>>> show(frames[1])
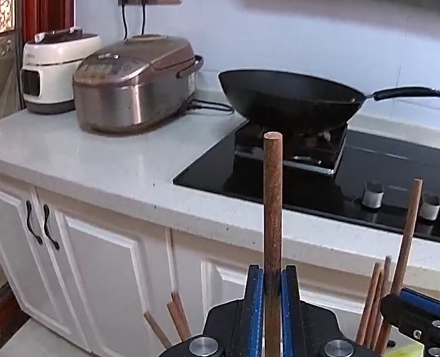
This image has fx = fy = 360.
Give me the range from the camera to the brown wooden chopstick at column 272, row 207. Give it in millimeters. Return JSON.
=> {"answer_mm": 117}
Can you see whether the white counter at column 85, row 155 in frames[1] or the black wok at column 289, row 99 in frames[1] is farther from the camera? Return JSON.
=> {"answer": "white counter"}
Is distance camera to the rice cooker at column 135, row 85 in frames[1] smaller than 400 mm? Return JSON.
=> {"answer": false}
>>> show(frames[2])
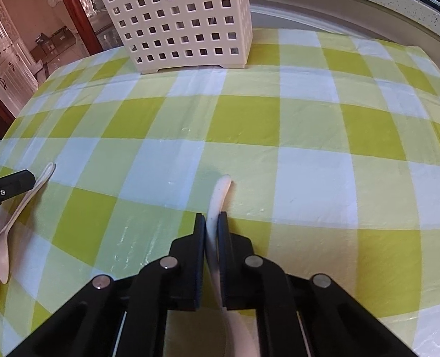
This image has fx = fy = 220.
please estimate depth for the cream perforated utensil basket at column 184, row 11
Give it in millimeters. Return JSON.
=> {"answer_mm": 162}
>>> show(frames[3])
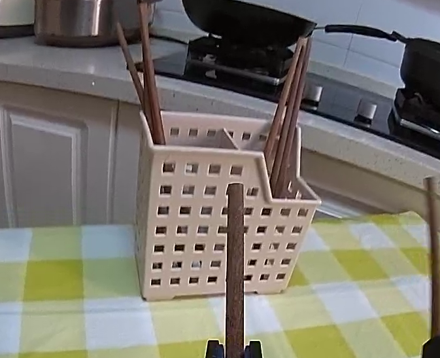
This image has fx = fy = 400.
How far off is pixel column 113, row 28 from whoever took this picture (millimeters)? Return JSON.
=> {"answer_mm": 966}
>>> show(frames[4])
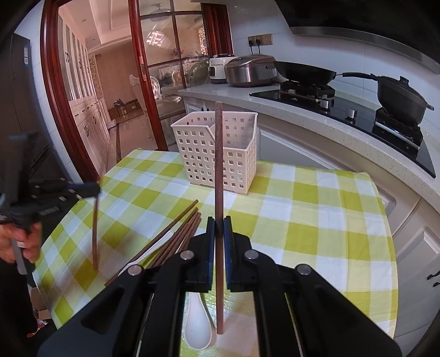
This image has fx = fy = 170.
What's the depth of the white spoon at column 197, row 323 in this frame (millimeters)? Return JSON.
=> {"answer_mm": 155}
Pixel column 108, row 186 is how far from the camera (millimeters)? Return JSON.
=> {"answer_mm": 433}
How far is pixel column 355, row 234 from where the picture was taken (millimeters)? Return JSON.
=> {"answer_mm": 223}
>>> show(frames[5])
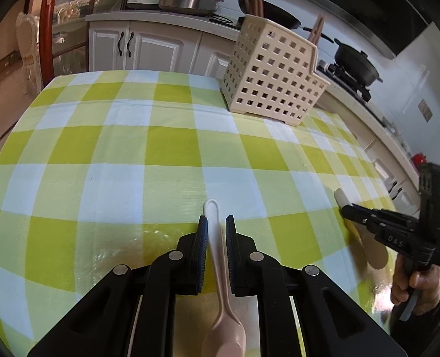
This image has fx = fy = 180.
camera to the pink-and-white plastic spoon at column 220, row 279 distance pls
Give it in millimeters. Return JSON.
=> {"answer_mm": 119}
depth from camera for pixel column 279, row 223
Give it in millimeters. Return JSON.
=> {"answer_mm": 165}
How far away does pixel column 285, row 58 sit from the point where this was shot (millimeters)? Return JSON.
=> {"answer_mm": 182}
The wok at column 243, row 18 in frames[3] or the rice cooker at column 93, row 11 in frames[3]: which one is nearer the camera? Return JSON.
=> {"answer": "wok"}
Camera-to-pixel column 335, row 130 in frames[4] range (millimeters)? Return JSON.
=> {"answer_mm": 359}
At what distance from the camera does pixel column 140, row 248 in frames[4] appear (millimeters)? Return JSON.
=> {"answer_mm": 266}
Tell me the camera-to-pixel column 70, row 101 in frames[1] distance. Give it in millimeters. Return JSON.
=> {"answer_mm": 1031}
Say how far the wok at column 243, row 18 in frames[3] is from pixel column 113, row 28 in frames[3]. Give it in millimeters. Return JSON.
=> {"answer_mm": 382}
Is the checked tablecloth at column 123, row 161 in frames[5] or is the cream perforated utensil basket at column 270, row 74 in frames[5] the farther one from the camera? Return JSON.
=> {"answer": "cream perforated utensil basket"}
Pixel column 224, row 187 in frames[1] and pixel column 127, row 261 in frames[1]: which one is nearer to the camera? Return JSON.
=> {"answer": "pixel column 224, row 187 in frames[1]"}
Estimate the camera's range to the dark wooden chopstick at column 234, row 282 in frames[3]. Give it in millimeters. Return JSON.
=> {"answer_mm": 145}
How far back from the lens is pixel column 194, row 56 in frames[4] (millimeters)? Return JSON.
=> {"answer_mm": 1249}
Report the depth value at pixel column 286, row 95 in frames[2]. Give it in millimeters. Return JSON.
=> {"answer_mm": 183}
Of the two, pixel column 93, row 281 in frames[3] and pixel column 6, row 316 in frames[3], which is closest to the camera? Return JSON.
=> {"answer": "pixel column 6, row 316 in frames[3]"}
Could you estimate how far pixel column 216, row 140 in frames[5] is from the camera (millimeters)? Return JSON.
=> {"answer_mm": 205}
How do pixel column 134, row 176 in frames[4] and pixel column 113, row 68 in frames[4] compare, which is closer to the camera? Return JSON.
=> {"answer": "pixel column 134, row 176 in frames[4]"}
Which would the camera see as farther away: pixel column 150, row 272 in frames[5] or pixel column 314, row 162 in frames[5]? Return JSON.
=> {"answer": "pixel column 314, row 162 in frames[5]"}
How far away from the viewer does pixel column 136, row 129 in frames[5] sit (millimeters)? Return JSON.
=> {"answer_mm": 178}
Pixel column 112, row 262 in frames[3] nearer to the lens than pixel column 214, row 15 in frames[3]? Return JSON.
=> {"answer": true}
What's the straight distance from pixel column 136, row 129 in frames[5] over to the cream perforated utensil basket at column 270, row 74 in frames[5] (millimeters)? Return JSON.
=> {"answer_mm": 184}
